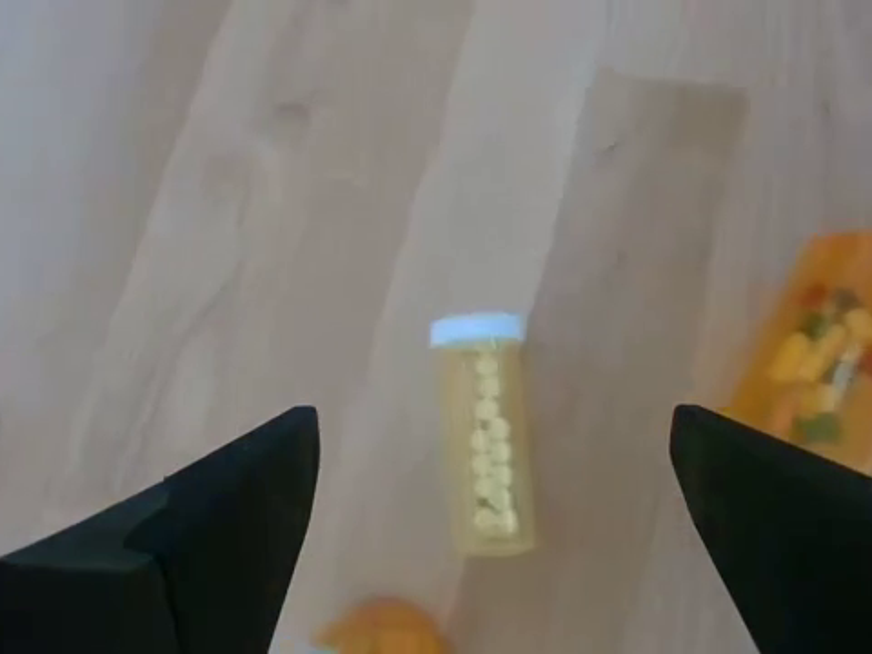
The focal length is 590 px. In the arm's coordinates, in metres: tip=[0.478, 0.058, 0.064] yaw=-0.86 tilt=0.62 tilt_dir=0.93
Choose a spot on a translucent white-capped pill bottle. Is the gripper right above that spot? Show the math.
Translucent white-capped pill bottle: at (478, 338)
Spot straight below the gripper: (513, 452)
Gap right in the picture ~ -0.008 m
Gap up in the picture ~ 0.028 m
Picture right, in the arm's axes = (cos(yaw), sin(yaw)) = (cos(-0.86), sin(-0.86)) = (0.652, -0.758)
Picture up, in the arm's axes = (-sin(yaw), cos(yaw)) = (0.758, 0.652)
Move = gap right * picture right + gap up * picture up = -0.008 * (0.652, -0.758) + 0.028 * (0.758, 0.652) = (0.016, 0.024) m
Target = tip + move = (0.478, 0.058) + (0.016, 0.024) = (0.494, 0.082) m
Distance to move = sqrt(0.016**2 + 0.024**2) = 0.029 m
Lined up (within 0.02 m)? 0.029 >= 0.02, so no
